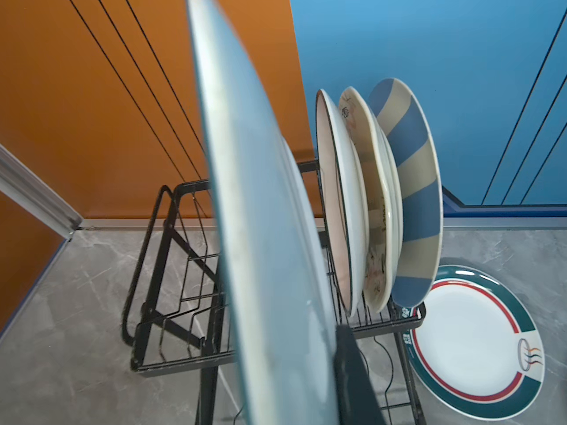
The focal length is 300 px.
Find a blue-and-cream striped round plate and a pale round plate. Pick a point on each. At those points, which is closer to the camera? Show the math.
Blue-and-cream striped round plate: pixel (391, 101), depth ≈ 26.2 cm
Pale round plate: pixel (474, 348), depth ≈ 44.9 cm
Depths: 26.2 < 44.9
Answer: blue-and-cream striped round plate
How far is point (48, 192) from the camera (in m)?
0.655
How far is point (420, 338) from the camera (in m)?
0.462
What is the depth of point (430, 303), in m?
0.493
